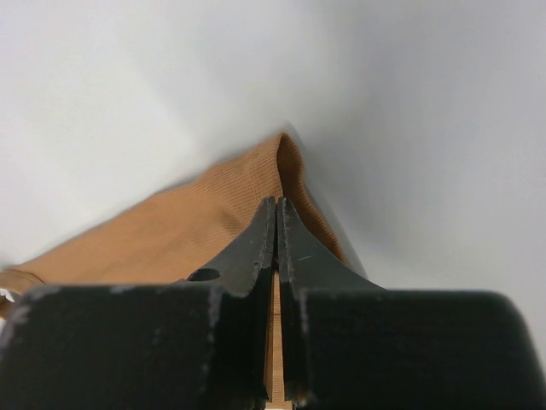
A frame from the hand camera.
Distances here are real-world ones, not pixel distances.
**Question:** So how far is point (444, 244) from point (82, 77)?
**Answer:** 27.7 cm

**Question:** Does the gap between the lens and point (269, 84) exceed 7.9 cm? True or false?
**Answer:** true

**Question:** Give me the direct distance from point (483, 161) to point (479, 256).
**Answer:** 4.7 cm

